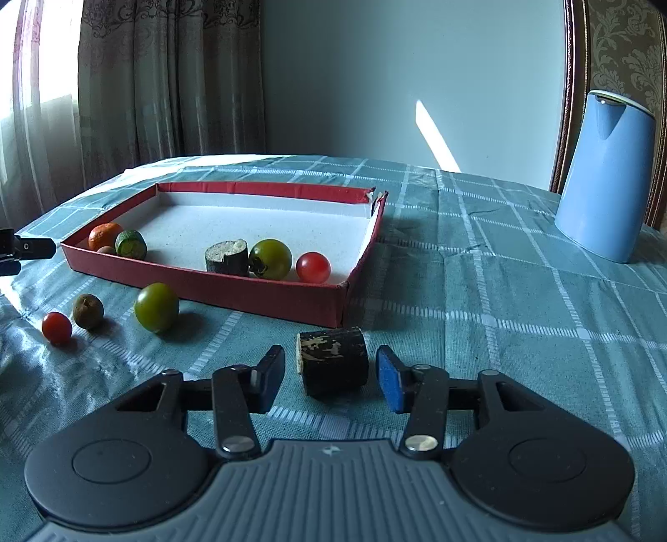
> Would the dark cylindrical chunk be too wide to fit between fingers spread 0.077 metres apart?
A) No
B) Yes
A)
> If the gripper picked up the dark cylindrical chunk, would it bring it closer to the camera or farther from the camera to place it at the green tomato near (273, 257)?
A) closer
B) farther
B)
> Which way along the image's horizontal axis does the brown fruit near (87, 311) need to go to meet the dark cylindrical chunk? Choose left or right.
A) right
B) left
A)
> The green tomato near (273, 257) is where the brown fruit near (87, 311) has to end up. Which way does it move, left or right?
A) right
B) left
A)
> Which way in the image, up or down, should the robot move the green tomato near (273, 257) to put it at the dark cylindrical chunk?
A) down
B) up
A)
